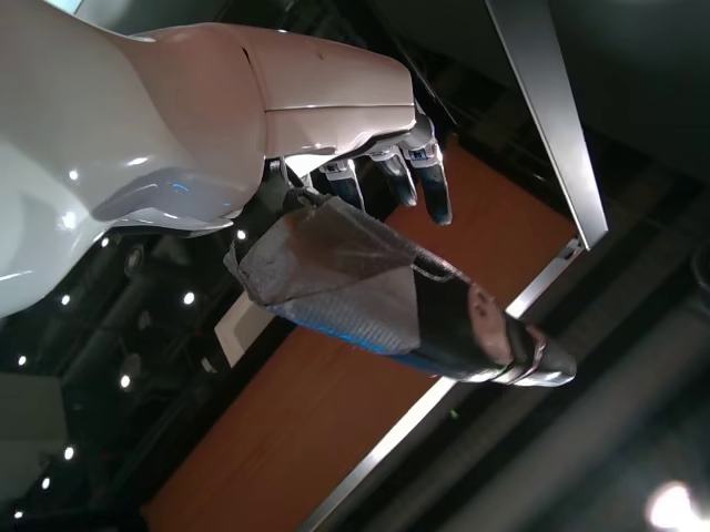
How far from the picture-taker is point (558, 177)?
15.84 inches

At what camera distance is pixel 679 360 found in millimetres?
2323

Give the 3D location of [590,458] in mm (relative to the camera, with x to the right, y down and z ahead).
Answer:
(1245, 1055, 2400)

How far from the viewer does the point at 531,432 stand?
102.94 inches

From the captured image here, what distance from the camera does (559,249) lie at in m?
0.555

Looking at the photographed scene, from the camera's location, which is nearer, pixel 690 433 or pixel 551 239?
pixel 551 239

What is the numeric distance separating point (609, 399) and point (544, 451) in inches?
18.74

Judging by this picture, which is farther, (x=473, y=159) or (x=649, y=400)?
(x=649, y=400)

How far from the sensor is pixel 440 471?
2857mm

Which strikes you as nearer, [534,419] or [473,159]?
[473,159]

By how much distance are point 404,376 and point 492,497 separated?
2.452 metres

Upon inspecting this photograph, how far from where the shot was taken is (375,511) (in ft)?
9.859

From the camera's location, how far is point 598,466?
2.369m

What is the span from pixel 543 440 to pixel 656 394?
2.155ft

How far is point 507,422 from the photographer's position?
2.720m

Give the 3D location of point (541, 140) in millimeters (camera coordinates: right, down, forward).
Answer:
(143, -102, 352)

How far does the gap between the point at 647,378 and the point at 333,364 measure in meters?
2.346

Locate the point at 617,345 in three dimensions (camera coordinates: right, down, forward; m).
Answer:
(1.452, 0.452, 2.509)

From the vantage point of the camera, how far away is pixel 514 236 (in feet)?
1.969

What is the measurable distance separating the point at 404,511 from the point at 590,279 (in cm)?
192.8

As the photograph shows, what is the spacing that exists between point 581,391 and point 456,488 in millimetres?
984
